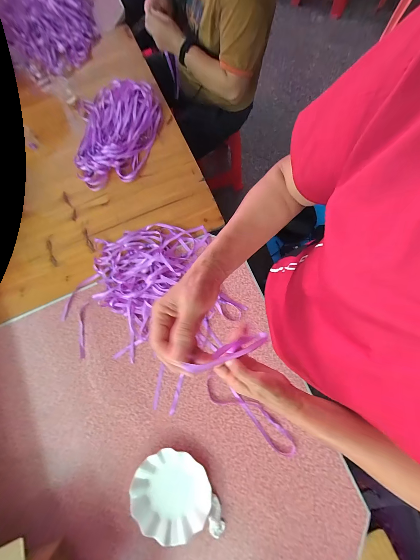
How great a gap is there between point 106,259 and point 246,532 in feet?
2.49

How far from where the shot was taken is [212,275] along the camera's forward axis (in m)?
0.29

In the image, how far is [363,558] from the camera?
1.682 feet

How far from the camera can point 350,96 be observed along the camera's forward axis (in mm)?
199

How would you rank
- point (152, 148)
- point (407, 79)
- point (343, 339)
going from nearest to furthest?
point (407, 79), point (343, 339), point (152, 148)

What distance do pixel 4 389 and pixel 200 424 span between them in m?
0.52

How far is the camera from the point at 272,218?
0.34 metres

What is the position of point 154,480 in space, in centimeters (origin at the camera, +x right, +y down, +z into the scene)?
(-13.5, 48.2, 53.4)

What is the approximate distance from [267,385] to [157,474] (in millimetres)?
436

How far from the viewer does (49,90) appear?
791 millimetres

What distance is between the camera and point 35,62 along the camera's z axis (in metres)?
0.80

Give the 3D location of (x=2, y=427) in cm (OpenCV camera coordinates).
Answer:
(-52.7, 37.6, 56.4)

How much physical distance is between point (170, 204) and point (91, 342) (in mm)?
449

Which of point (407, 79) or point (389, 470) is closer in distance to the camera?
point (407, 79)

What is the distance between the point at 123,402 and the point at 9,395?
30.0 cm

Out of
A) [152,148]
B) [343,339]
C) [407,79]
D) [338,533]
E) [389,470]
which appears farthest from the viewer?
[152,148]

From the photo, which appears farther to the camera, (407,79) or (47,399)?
(47,399)

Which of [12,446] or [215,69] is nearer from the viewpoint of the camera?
[12,446]

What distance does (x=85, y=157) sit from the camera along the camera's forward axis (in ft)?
2.26

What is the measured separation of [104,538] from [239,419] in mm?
412

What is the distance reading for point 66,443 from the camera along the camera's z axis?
1.823ft

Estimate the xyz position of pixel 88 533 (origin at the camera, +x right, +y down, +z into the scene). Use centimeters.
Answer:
(-28.4, 59.4, 52.0)

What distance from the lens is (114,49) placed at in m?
0.84
